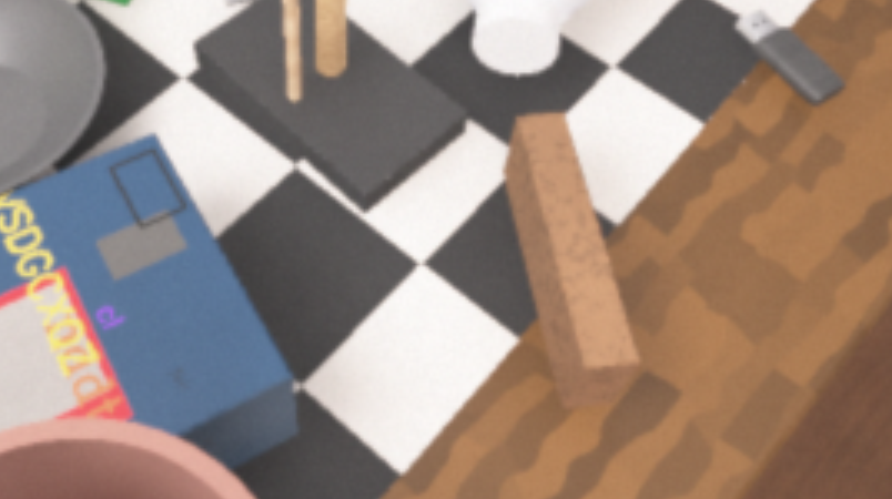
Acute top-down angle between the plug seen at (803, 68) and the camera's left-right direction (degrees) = 57
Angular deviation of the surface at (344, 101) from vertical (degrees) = 90
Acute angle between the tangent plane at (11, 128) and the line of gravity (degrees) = 90
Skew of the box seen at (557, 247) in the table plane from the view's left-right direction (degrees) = 80
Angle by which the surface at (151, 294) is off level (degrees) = 0
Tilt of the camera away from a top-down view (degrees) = 29
